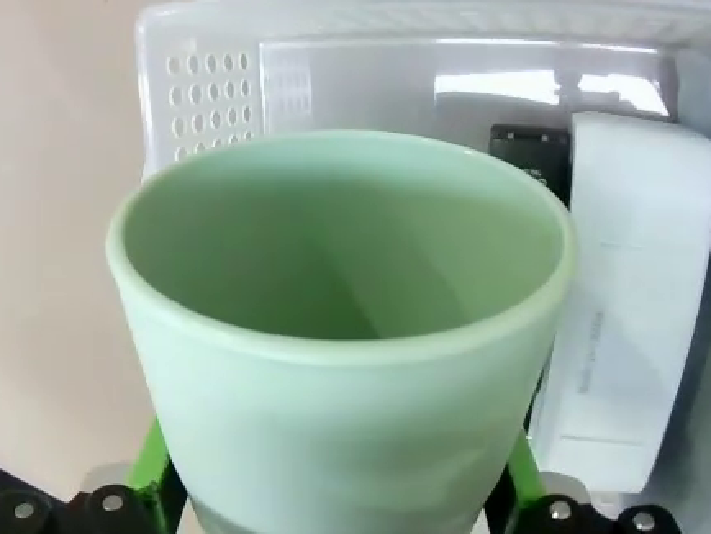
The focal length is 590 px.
What's the distance to the cup @ column 336, row 308 from the camera position? Roughly is fine. Around 6 inches.
How far is pixel column 27, row 467 away from the cup @ column 336, row 308? Roughly is fine. About 19 inches, straight-line.
Give me the range from the camera to pixel column 53, row 338. Roughly is fine. It's 15 inches away.
